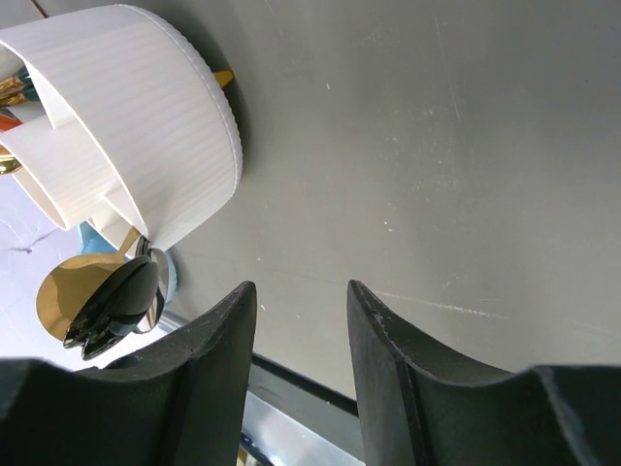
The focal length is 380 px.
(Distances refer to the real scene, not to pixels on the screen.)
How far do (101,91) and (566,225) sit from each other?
219mm

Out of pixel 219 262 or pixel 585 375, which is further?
pixel 219 262

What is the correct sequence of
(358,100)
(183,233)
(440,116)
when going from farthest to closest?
1. (183,233)
2. (358,100)
3. (440,116)

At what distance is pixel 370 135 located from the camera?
0.196 meters

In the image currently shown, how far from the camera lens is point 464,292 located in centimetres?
21.9

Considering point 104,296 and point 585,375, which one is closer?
point 585,375

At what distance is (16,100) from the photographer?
224mm

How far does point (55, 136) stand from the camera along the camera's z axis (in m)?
0.208

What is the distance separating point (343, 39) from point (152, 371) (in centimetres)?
16.2

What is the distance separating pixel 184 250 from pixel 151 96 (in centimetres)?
32.1

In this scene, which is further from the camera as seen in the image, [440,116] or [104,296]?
[104,296]

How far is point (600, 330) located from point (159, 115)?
0.241m

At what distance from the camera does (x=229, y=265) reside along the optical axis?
424 mm

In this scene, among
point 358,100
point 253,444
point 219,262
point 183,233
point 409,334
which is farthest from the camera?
point 253,444

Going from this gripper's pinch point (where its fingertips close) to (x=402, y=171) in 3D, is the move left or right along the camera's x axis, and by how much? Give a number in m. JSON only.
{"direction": "right", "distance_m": 0.051}

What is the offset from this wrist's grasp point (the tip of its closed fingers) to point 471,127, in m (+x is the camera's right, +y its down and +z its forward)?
(0.071, -0.066, 0.010)

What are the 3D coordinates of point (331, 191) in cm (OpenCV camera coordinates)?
(1.3, -2.8, 24.1)

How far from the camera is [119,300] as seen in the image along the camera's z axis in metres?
0.193

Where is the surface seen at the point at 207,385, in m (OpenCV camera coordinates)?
(-0.020, 0.029, 0.074)

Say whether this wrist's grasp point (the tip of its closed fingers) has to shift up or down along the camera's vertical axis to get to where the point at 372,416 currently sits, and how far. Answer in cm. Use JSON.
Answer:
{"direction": "down", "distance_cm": 2.5}

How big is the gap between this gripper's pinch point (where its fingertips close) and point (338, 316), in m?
0.192

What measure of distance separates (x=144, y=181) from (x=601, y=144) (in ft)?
0.646

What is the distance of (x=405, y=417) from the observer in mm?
64

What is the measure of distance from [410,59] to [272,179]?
139 millimetres

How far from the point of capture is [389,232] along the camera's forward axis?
0.229 meters

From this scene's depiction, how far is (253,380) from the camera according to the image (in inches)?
25.34

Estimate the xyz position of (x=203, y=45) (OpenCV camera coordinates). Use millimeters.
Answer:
(-67, -119, 235)
